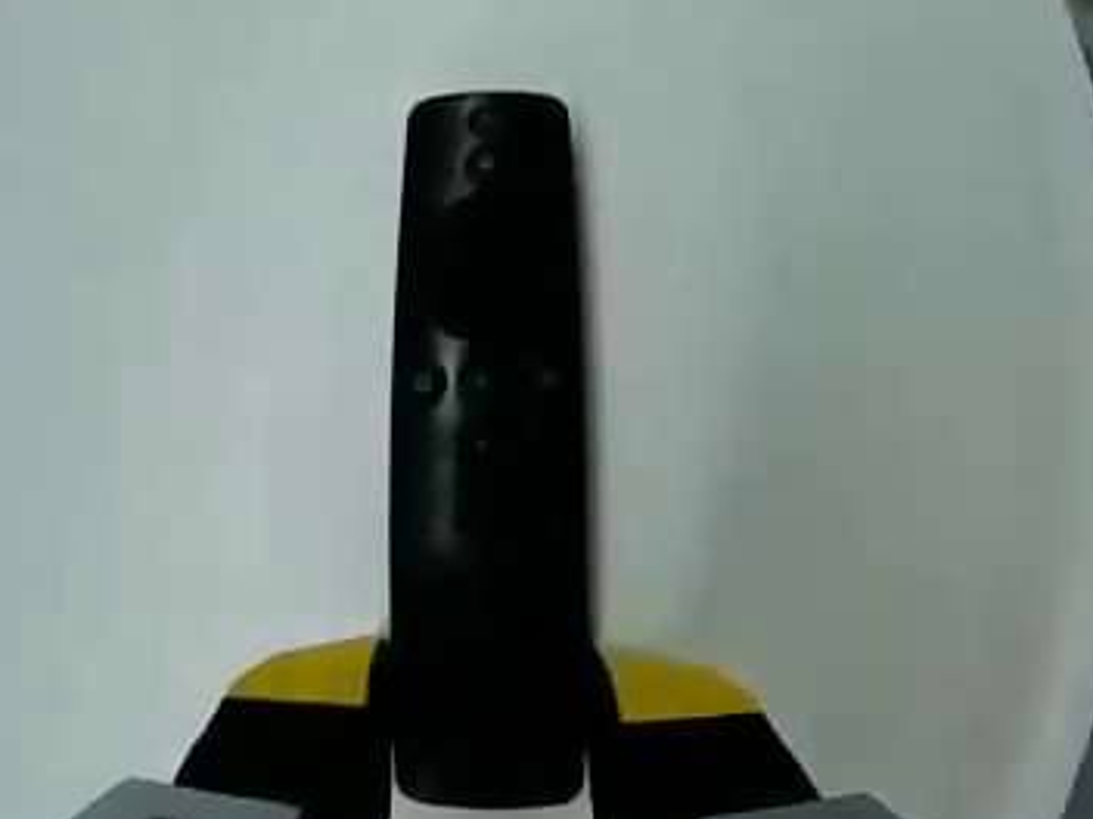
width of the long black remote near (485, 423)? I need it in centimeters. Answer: 3.5 cm
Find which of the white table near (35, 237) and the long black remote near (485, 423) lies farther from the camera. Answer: the white table
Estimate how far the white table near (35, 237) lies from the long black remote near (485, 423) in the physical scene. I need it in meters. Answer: 0.146 m
